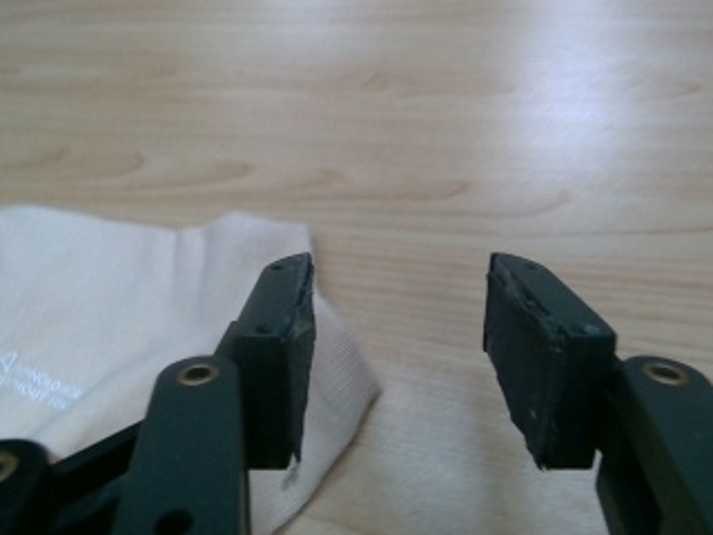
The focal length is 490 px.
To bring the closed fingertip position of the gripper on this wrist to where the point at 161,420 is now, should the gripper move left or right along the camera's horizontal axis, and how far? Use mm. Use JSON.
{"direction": "left", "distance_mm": 34}

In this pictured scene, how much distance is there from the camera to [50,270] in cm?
17.5

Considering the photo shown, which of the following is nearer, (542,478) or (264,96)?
(542,478)

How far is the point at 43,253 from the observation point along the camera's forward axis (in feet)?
0.591

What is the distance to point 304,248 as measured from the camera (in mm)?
163

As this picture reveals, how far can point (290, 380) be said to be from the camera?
7.2cm

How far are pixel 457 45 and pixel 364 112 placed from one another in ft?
0.195

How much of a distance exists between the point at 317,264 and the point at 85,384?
0.079 m

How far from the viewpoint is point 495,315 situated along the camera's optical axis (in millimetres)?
97

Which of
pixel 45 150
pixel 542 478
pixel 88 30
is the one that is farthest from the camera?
pixel 88 30

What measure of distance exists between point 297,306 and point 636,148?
0.148m

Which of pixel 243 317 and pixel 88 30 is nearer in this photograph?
pixel 243 317

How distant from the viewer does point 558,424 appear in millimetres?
75

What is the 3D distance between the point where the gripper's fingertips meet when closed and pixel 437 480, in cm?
4.6

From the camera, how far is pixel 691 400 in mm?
63

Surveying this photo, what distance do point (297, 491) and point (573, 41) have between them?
21.0 centimetres

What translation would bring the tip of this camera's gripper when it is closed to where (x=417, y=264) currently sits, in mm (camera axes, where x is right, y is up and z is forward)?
(9, 7, 41)

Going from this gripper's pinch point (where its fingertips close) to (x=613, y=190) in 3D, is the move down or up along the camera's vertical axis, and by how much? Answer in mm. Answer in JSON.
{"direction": "up", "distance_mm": 32}

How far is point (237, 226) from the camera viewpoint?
174 millimetres

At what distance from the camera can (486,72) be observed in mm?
206

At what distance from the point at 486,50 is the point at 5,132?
22.9cm

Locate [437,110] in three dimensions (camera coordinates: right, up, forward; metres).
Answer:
(0.033, 0.064, 0.196)

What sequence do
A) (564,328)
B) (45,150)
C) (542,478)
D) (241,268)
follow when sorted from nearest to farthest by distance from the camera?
(564,328), (542,478), (241,268), (45,150)

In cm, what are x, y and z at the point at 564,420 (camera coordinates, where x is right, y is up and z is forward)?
(3.2, -2.4, 7.4)

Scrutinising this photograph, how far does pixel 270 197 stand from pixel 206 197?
26 mm

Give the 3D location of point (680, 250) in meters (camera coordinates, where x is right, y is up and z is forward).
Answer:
(0.097, 0.005, 0.143)

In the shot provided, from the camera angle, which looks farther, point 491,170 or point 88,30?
point 88,30
